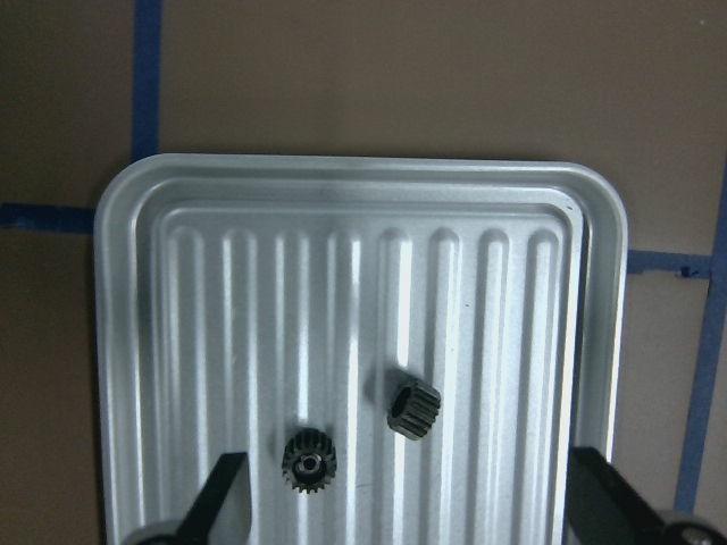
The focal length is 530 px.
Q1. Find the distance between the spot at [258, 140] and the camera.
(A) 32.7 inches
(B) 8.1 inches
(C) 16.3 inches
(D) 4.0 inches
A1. B

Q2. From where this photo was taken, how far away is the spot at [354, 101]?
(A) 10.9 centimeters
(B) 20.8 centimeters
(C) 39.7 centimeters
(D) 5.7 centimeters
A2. B

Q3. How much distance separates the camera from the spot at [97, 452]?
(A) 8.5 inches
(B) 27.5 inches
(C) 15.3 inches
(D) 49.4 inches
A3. A

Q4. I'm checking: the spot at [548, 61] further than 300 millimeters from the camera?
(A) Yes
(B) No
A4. B

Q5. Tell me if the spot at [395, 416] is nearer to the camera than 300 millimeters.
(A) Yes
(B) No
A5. A

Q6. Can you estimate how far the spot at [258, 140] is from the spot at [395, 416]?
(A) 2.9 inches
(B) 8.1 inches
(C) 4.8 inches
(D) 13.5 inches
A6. C

